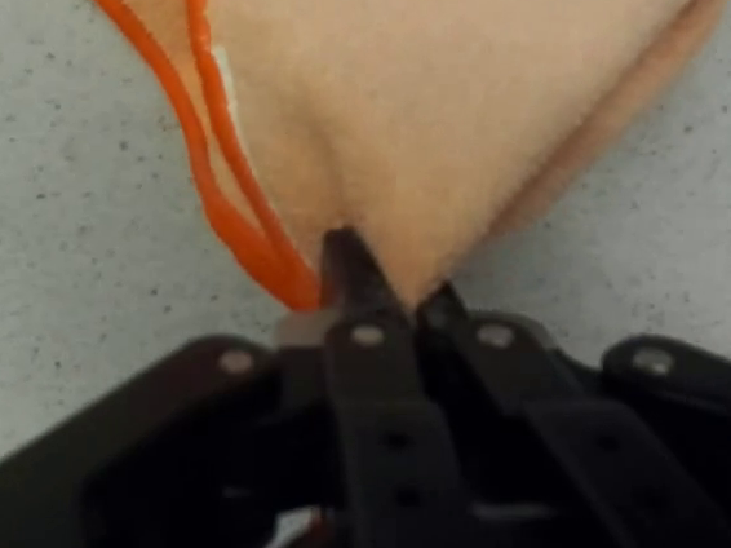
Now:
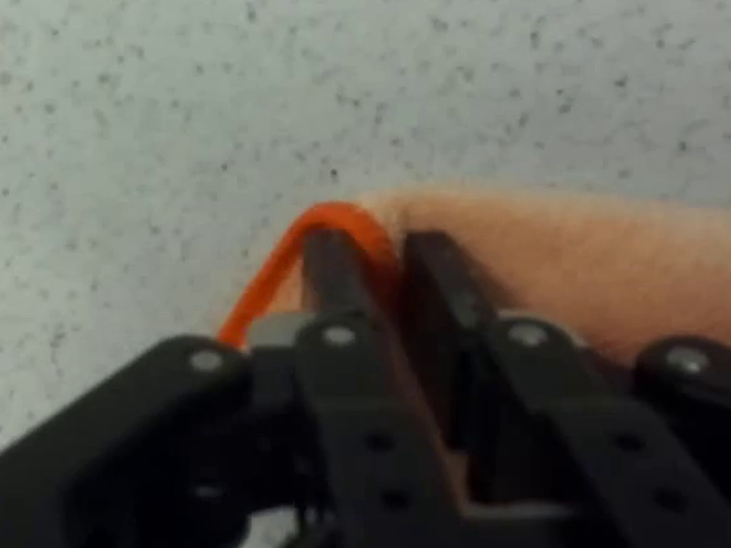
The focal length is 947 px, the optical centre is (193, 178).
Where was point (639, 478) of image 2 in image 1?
on the gripper
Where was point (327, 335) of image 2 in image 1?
on the gripper
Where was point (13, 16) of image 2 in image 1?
out of view
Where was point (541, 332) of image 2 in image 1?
on the gripper
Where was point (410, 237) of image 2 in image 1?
moved
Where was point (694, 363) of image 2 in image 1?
on the gripper
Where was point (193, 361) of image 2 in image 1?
on the gripper
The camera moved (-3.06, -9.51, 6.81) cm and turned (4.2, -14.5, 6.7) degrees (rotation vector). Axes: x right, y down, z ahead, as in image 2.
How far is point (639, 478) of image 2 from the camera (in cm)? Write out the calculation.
Same point in image 1: it moves with the camera, so can't triangulate
Depth ≈ 9.2 cm
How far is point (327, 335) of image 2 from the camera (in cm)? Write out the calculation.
Same point in image 1: it moves with the camera, so can't triangulate
Depth ≈ 12.8 cm
